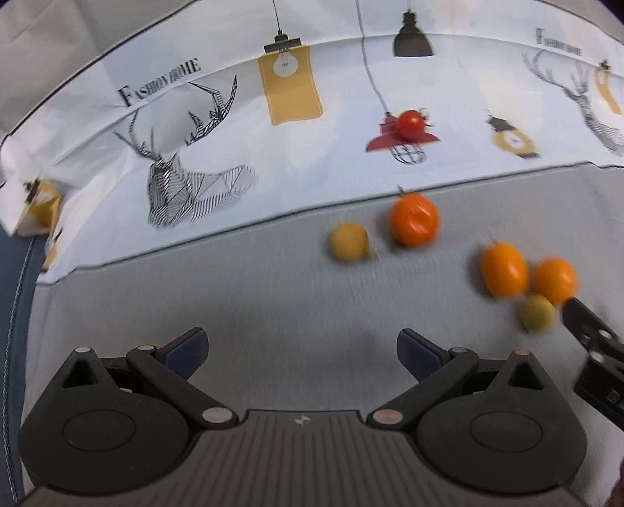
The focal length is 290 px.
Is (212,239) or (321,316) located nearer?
(321,316)

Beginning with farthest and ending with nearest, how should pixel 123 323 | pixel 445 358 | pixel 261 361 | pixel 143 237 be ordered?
pixel 143 237, pixel 123 323, pixel 261 361, pixel 445 358

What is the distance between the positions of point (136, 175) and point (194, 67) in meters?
0.15

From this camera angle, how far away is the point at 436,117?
27.4cm

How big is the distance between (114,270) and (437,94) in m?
0.42

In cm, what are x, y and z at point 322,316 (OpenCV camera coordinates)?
(1.2, 3.9, 20.2)

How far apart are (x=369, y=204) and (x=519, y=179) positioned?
164 mm

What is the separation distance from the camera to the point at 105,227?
0.28 m

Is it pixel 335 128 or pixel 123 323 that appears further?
pixel 335 128

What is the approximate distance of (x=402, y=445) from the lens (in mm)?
49

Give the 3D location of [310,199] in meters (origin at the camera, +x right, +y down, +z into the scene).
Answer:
(0.004, -0.054, 0.252)

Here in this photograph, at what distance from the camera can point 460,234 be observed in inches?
8.32

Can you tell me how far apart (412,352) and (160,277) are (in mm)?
219

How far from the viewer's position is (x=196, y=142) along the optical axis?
30.1 centimetres

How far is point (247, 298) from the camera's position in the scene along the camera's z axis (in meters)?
0.22

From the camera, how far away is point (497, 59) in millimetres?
276

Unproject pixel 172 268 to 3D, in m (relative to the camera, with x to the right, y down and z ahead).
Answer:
(-0.121, 0.007, 0.245)

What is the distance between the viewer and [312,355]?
0.19 m

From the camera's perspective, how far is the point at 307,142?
11.21 inches

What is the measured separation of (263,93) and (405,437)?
35.2 cm

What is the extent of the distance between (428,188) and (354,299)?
0.12 meters

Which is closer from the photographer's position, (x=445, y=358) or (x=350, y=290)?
(x=445, y=358)

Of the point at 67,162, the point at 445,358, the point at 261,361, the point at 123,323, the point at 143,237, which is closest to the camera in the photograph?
the point at 445,358
